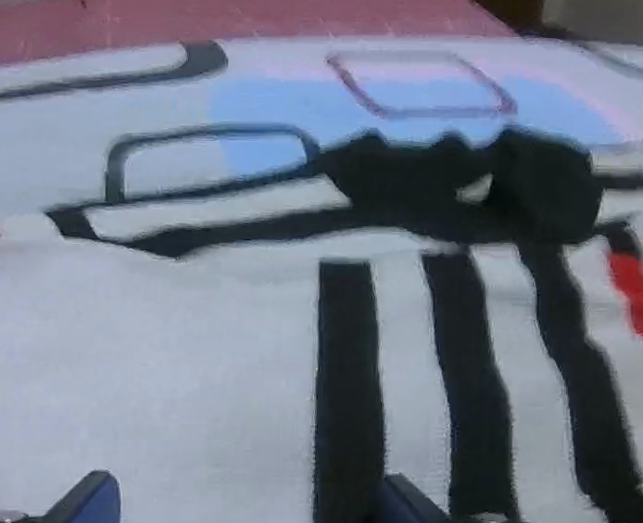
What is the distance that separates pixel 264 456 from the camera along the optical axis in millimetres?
166

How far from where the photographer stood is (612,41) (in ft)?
10.06

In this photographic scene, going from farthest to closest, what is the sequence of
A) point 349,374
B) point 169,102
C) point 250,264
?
point 169,102
point 250,264
point 349,374

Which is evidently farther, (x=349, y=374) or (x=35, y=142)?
(x=35, y=142)

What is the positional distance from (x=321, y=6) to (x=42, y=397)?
1.46 metres

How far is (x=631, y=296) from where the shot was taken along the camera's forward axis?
0.753ft

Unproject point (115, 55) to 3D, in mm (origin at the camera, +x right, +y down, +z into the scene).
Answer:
(-143, -149, 461)

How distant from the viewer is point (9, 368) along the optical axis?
0.567 ft

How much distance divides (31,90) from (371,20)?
3.632 ft

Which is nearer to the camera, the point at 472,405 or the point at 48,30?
the point at 472,405

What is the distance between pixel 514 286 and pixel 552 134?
0.20 m

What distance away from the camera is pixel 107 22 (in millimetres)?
1362

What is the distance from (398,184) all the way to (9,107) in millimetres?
238

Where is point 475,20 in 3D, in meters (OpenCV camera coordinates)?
(0.355, -0.547, 1.479)

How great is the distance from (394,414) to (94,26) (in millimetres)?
1403

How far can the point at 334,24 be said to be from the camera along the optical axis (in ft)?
4.47

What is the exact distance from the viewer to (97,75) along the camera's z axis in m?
0.42

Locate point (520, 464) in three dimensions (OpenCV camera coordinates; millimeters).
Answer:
(52, 51, 169)

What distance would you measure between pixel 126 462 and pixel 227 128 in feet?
0.77

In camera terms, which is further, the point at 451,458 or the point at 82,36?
the point at 82,36

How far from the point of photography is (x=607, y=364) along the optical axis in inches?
7.78

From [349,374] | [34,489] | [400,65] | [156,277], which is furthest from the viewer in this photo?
[400,65]

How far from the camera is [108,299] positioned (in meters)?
0.20
